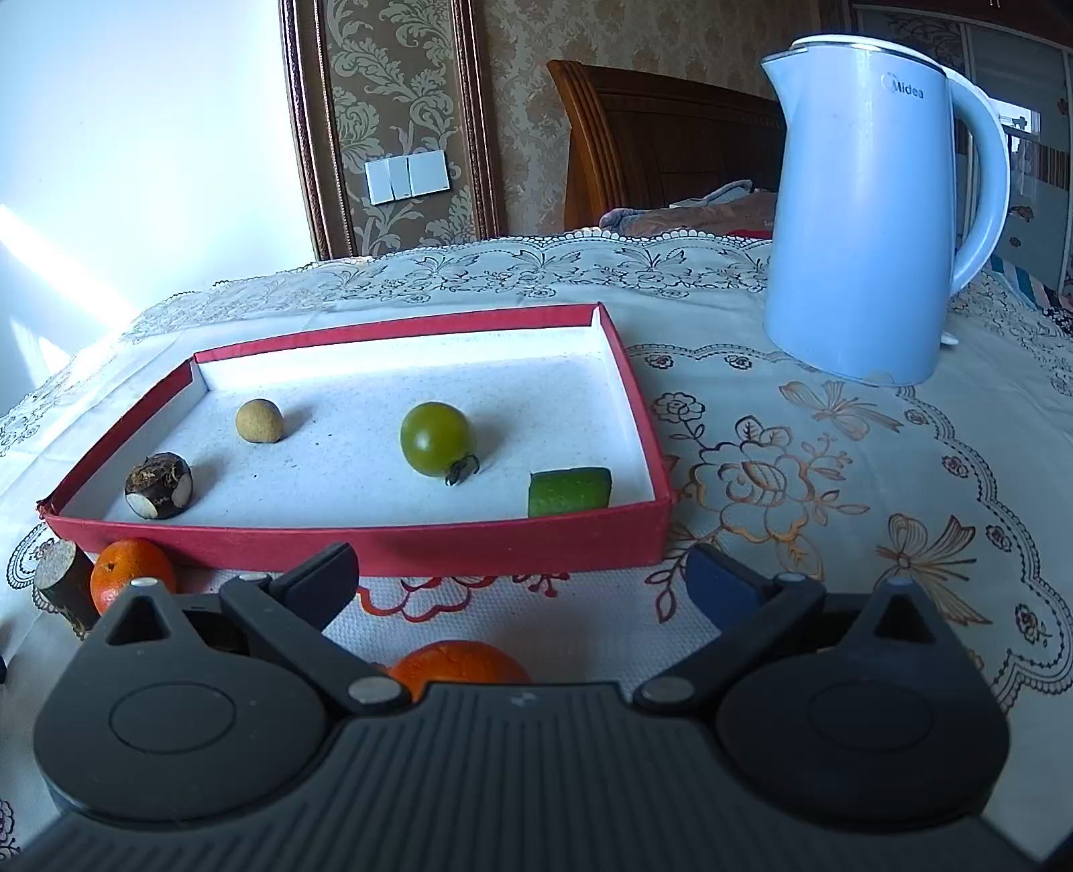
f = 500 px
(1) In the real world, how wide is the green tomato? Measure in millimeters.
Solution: 33 mm
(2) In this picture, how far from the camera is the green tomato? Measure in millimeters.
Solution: 216 mm
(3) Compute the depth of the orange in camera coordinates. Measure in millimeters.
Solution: 120 mm
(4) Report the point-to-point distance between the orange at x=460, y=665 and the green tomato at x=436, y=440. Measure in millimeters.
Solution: 113 mm
